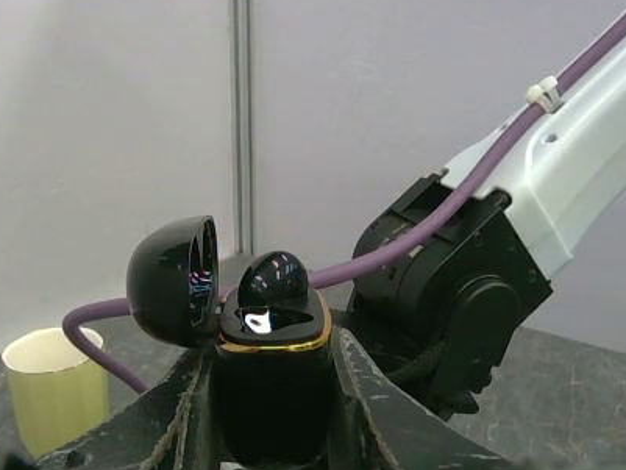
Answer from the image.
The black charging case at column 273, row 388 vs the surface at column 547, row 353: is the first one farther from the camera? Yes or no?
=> No.
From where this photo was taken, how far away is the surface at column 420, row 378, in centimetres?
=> 26.5 centimetres.
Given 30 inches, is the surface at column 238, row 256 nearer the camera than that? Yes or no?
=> No.
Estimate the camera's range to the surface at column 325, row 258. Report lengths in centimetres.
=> 103.5 centimetres.
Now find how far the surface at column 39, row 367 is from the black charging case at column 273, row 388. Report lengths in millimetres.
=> 466 millimetres.
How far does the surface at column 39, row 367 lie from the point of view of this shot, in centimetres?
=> 51.0 centimetres.
